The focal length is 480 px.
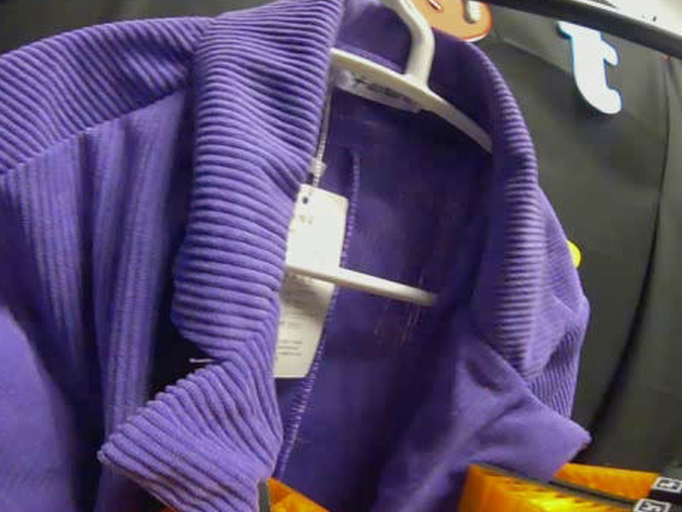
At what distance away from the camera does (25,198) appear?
113 millimetres

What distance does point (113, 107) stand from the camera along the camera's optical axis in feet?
0.431

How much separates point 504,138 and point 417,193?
49mm

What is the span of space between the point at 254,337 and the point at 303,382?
0.089m

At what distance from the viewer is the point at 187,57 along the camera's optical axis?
13.7 centimetres

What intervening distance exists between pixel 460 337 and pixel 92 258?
14.7cm

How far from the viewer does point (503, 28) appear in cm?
79.8

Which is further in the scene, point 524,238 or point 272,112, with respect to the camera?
point 524,238

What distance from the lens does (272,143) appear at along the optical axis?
0.128 m

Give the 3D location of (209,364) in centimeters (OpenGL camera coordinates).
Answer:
(-3.3, -3.2, -11.6)

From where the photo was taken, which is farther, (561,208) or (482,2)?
(561,208)

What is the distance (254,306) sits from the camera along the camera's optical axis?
12.1 centimetres

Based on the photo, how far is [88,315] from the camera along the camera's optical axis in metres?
0.128

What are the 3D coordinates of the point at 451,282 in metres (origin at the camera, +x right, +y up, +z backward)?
(0.050, -0.013, -0.208)

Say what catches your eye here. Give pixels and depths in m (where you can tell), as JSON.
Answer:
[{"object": "white hanger", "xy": [409, 80]}, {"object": "black rail", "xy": [629, 31]}, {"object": "purple jacket", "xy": [6, 282], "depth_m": 0.118}, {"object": "paper tag", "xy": [309, 293], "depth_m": 0.190}]

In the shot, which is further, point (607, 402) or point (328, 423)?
point (607, 402)

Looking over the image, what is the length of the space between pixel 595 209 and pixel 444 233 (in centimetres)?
72.1

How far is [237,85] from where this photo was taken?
12.8cm
